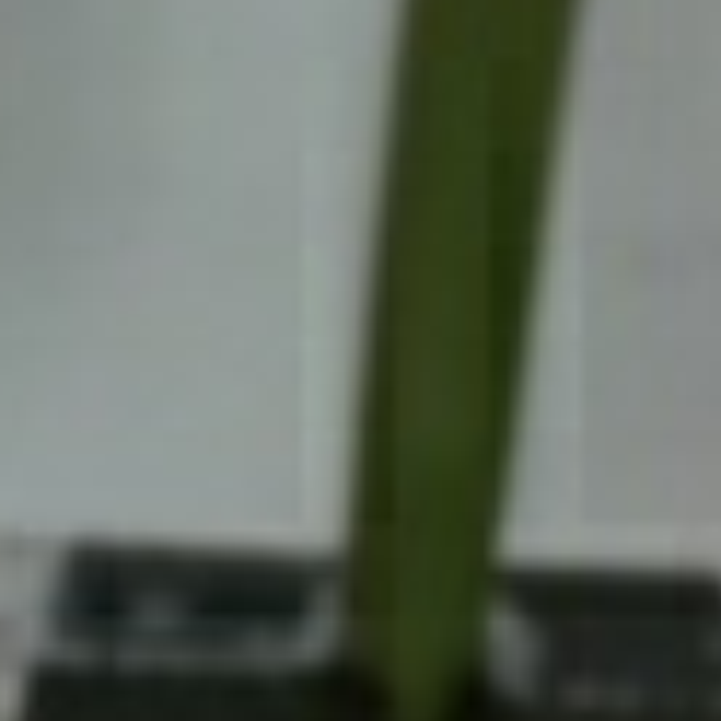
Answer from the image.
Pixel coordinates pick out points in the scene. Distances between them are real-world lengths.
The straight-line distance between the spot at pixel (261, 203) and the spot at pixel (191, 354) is 2.6 centimeters.
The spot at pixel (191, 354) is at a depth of 26.6 centimeters.
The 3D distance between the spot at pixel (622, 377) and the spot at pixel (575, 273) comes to 1.9 centimeters.
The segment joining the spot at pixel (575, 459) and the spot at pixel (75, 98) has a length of 9.6 centimeters.
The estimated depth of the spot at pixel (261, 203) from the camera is 25.9 centimeters.
